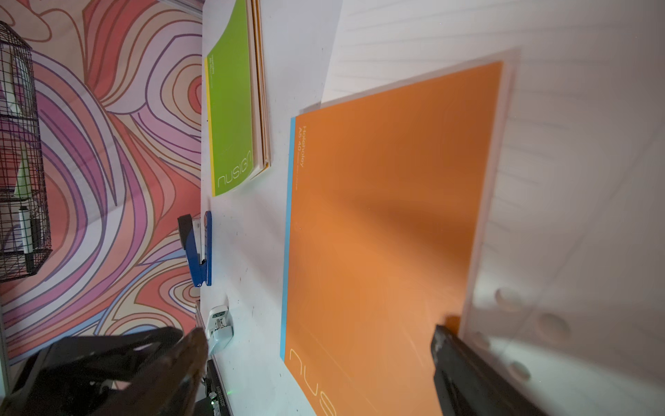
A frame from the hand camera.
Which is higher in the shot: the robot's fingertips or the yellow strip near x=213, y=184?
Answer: The yellow strip near x=213, y=184 is higher in the shot.
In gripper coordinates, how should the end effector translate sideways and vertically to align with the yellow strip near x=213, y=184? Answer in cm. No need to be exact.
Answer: You'd move 17 cm left and 4 cm down.
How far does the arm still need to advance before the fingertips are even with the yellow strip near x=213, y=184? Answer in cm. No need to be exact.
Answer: 27 cm ahead.
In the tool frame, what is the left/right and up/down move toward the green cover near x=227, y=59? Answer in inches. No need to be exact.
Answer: Move 5 in left and 5 in up.
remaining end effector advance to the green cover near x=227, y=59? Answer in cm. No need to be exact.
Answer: 30 cm forward.
